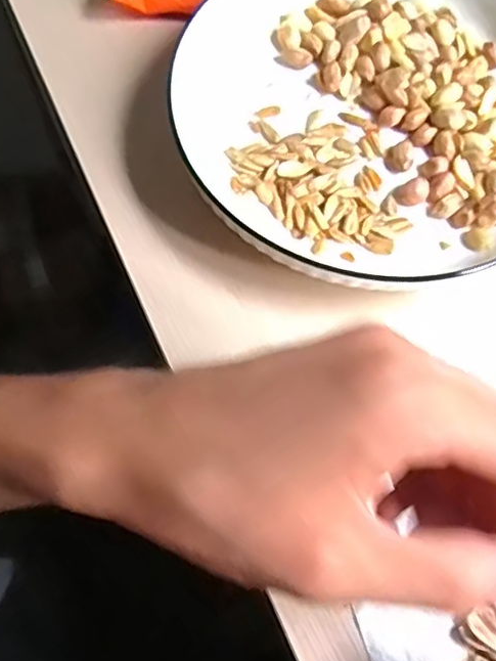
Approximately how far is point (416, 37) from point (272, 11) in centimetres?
7.3

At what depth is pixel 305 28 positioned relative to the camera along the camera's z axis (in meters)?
0.305

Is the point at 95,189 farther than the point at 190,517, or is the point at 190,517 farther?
the point at 95,189

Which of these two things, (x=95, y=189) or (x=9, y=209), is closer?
(x=95, y=189)

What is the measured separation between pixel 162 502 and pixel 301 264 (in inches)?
4.57

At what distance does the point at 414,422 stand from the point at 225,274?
0.141m

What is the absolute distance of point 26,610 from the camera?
39.6 cm

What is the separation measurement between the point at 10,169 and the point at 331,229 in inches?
29.54

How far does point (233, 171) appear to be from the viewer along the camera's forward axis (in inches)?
10.87

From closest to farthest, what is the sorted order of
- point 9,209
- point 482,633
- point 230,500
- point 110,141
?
point 230,500, point 482,633, point 110,141, point 9,209

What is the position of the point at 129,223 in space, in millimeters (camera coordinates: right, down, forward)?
(-55, -50, 282)

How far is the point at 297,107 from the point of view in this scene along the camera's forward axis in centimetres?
29.3

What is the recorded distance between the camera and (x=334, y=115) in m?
0.292

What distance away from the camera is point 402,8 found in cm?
30.7

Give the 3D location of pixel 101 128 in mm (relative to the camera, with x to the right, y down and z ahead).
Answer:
(-72, -100, 300)

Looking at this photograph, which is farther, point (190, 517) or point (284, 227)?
point (284, 227)

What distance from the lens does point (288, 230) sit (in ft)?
0.874

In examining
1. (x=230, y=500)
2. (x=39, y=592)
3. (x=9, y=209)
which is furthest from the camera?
(x=9, y=209)

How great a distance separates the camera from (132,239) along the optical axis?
0.276m

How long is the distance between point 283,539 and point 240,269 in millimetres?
145

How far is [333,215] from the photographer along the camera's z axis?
0.267 m

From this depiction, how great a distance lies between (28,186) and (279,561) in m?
0.863

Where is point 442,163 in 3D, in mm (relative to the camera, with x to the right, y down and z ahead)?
(88, -76, 276)
